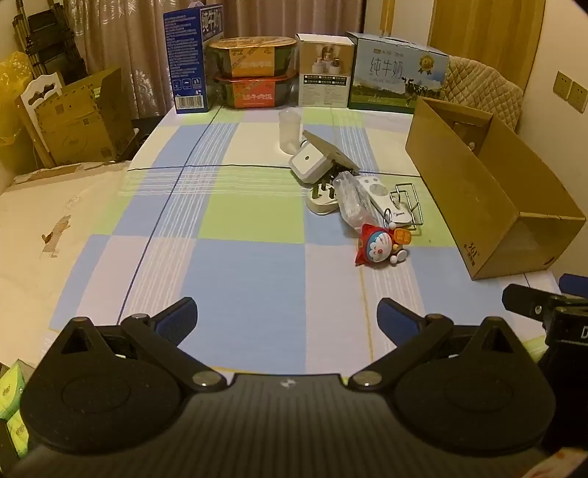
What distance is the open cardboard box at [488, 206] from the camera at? 28.2 cm
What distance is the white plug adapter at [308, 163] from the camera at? 43.9 cm
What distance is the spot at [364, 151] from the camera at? 53.0 cm
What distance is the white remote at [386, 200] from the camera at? 41.1 cm
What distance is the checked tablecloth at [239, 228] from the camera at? 38.3 cm
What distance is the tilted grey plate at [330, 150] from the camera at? 43.7 cm
